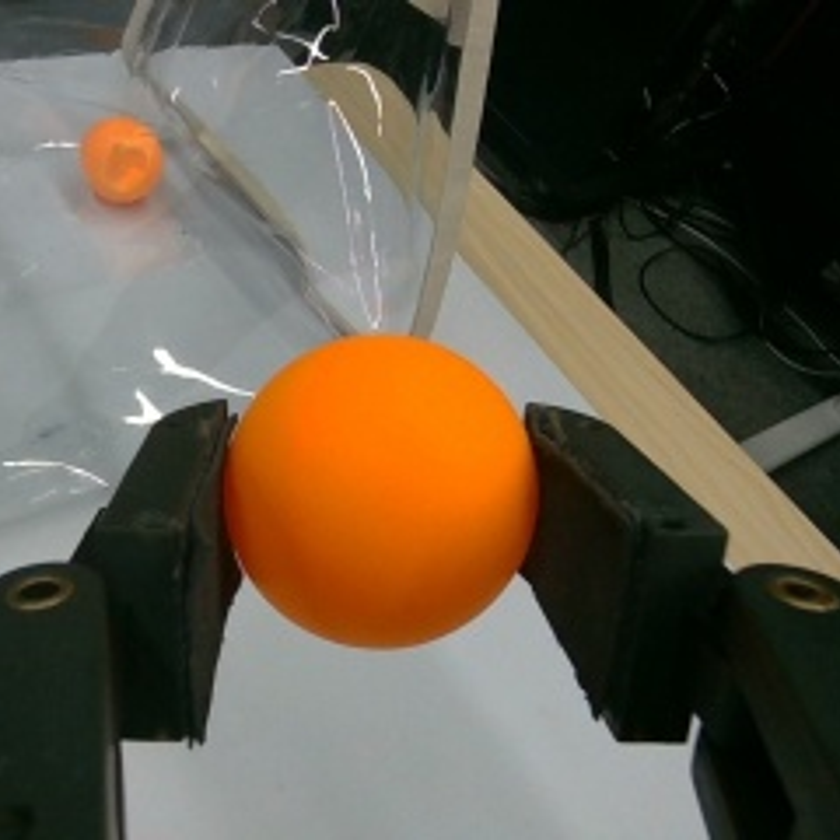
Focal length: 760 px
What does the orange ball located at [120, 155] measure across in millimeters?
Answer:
About 39 mm
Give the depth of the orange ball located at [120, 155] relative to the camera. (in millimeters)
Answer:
About 368 mm
